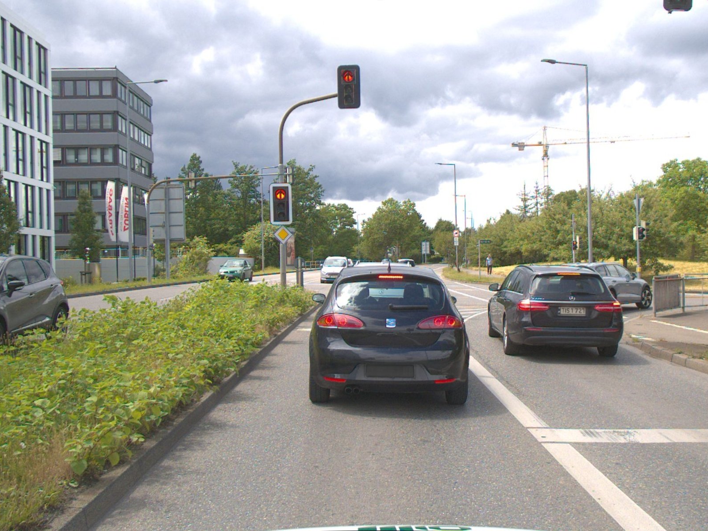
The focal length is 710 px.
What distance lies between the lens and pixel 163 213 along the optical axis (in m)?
45.1

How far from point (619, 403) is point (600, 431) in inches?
60.7

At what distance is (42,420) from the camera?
17.1ft

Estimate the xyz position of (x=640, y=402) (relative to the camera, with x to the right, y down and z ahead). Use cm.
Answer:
(319, 145, 786)

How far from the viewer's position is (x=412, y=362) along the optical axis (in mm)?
7126

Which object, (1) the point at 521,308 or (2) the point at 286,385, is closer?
(2) the point at 286,385

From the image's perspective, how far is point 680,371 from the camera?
10.1 metres

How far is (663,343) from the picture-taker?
479 inches

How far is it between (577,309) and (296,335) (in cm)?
594

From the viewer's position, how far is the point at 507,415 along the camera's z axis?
23.7 ft

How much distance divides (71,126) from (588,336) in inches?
2996

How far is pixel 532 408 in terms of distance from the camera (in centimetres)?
742

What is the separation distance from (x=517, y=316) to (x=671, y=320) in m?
8.43

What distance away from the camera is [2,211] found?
123 ft

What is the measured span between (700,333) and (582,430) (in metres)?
9.93

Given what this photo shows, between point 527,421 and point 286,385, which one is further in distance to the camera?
point 286,385

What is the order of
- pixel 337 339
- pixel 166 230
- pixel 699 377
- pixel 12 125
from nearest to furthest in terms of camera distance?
pixel 337 339 < pixel 699 377 < pixel 166 230 < pixel 12 125

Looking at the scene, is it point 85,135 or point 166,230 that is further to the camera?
point 85,135

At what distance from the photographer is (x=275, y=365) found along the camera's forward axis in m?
10.4

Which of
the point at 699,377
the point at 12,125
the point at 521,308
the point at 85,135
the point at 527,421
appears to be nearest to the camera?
the point at 527,421

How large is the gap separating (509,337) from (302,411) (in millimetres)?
5639

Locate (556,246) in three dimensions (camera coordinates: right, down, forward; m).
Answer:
(16.04, -1.47, 56.18)

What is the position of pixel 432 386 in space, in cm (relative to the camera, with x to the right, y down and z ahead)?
(79, 115, 716)
